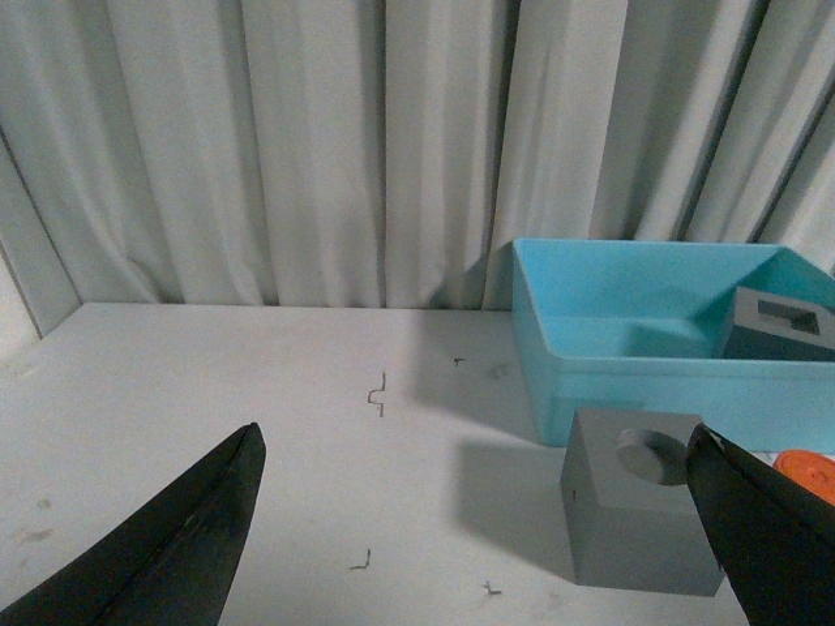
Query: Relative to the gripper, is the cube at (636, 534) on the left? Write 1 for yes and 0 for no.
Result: 0
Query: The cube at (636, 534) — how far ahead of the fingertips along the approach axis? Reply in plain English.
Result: Depth-wise, along the approach, the cube at (636, 534) lies in front of the fingers by 12.9 cm.
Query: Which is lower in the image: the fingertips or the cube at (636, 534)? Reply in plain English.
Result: In the image, the cube at (636, 534) appears lower than the fingertips.
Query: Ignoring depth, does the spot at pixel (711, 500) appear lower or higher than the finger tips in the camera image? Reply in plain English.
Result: In the camera image, the spot at pixel (711, 500) appears lower than the finger tips.
